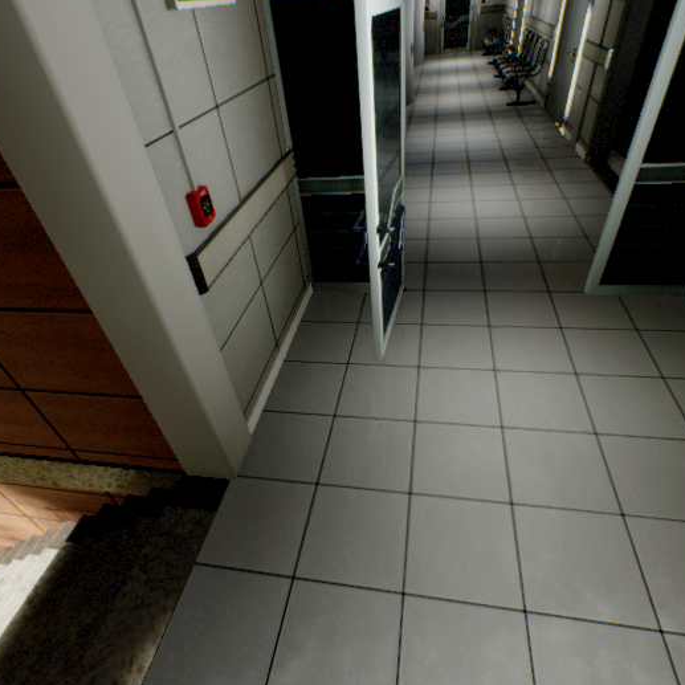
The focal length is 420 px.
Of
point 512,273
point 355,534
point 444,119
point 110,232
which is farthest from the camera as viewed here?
point 444,119

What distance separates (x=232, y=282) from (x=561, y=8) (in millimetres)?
8628

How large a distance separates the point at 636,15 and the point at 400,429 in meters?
5.37

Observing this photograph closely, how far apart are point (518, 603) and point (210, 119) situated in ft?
8.42

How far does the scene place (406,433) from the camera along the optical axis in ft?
8.13

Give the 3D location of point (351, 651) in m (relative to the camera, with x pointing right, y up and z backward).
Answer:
(0.04, -1.25, -1.62)

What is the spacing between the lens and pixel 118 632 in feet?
5.77

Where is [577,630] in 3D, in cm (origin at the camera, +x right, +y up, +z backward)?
(93, -115, -161)

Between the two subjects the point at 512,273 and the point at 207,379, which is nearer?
the point at 207,379

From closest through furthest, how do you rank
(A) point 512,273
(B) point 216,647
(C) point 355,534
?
(B) point 216,647
(C) point 355,534
(A) point 512,273

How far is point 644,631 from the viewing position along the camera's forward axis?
1.59 metres

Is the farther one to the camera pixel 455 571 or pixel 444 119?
pixel 444 119

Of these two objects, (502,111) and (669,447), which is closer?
(669,447)

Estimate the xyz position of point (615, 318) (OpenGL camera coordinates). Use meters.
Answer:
(2.01, 0.16, -3.14)

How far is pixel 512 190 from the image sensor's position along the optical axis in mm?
5299

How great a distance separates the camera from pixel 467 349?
9.94ft

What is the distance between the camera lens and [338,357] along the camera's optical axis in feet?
10.2

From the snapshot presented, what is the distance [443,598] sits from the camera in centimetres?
175

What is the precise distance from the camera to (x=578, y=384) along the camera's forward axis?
2656 millimetres

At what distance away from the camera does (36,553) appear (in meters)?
3.20

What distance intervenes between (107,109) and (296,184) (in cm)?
199

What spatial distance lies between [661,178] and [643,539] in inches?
91.1

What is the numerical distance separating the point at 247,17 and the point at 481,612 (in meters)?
3.20
